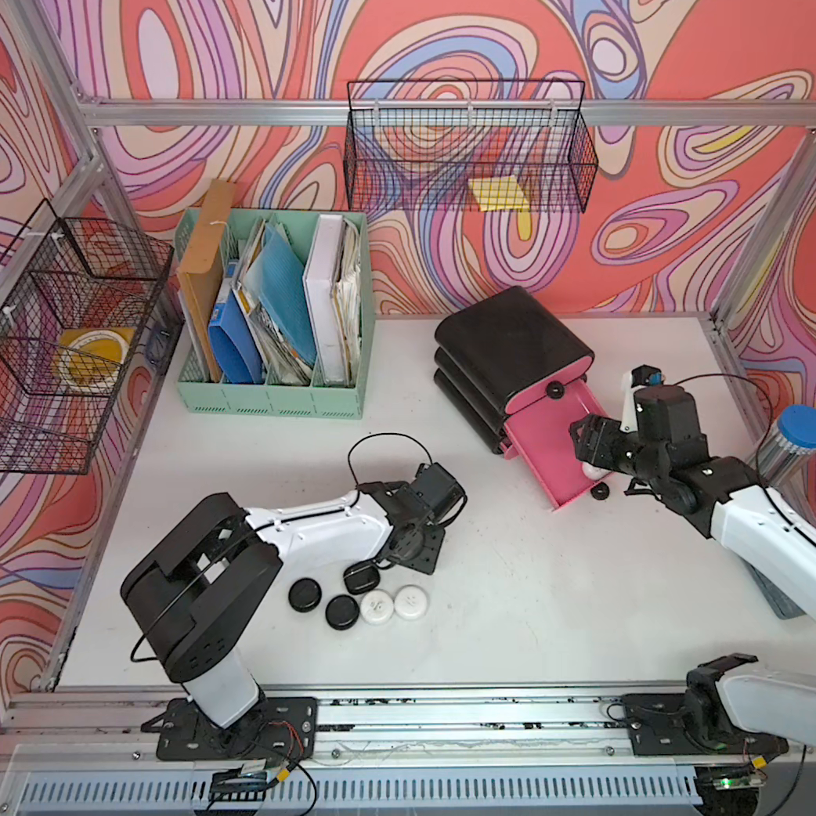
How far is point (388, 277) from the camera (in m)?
1.196
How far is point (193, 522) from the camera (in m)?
0.490
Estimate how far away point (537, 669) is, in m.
0.813
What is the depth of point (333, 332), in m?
0.978
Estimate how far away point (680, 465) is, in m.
0.641
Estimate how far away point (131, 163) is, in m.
0.979
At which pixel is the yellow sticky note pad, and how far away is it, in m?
(501, 193), 0.930 m
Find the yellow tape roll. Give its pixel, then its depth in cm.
(84, 359), 71.1 cm
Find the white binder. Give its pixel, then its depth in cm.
(319, 283), 91.6 cm
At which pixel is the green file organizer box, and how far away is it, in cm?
(344, 400), 102.6 cm
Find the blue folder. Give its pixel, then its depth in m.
(237, 352), 0.953 m
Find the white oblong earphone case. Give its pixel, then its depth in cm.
(441, 624), 83.8 cm
